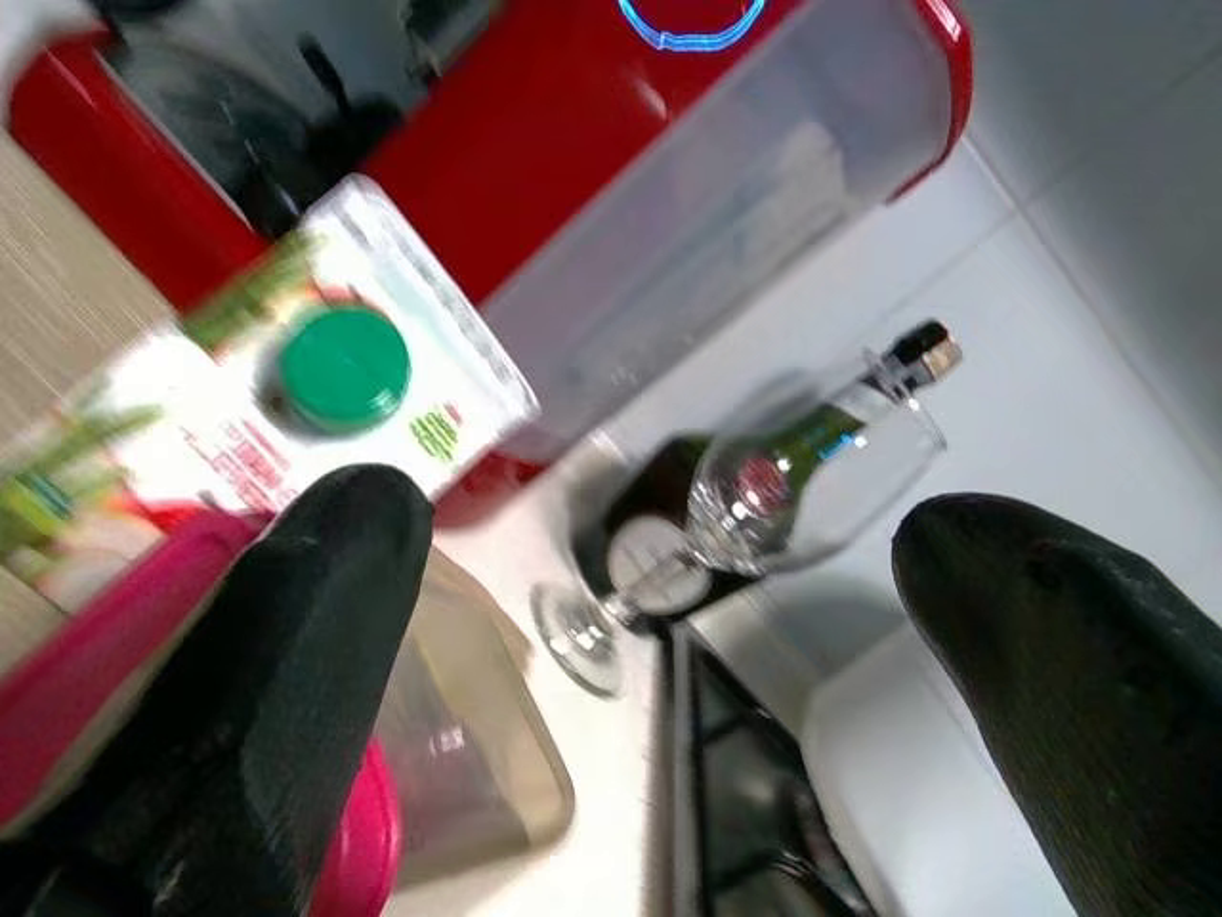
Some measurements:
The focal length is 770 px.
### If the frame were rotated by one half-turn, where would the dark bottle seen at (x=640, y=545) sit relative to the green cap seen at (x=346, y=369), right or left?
Left.

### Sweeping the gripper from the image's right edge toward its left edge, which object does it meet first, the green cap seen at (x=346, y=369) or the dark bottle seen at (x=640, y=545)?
The dark bottle.

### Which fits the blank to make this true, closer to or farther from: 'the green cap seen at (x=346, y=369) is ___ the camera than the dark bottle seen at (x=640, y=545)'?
Closer to.

